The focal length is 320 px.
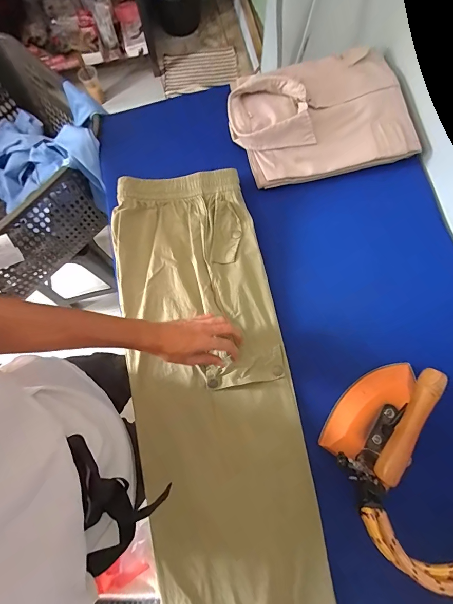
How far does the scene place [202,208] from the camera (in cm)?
62.2

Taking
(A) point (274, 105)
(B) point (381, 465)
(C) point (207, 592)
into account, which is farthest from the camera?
(A) point (274, 105)

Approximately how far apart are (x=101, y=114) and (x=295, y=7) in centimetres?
65.7

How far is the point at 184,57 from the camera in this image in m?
1.686

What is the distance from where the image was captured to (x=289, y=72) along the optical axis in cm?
65.4

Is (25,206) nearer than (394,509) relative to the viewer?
No

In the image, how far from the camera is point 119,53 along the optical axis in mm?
1595

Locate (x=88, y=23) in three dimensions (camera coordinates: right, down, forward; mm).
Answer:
(-659, -1332, 1514)

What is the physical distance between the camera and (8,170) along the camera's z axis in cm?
81.4

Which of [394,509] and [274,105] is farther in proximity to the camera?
[274,105]

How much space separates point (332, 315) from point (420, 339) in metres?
0.177

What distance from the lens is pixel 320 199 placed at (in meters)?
0.678

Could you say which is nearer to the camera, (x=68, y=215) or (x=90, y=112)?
(x=90, y=112)

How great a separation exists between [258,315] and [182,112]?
18.45 inches

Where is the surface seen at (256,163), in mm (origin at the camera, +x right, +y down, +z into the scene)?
(61, -284, 650)

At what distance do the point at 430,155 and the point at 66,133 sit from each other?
2.490ft

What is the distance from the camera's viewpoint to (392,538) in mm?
395

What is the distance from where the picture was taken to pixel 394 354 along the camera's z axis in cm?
65.6

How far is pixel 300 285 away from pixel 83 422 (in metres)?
0.505

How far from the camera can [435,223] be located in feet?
2.151

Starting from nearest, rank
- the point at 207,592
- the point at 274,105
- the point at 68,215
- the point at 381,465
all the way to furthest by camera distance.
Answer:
1. the point at 381,465
2. the point at 207,592
3. the point at 274,105
4. the point at 68,215

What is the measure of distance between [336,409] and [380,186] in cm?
45.8

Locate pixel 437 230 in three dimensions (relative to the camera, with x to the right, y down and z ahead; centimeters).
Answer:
(43.8, -14.8, 65.6)
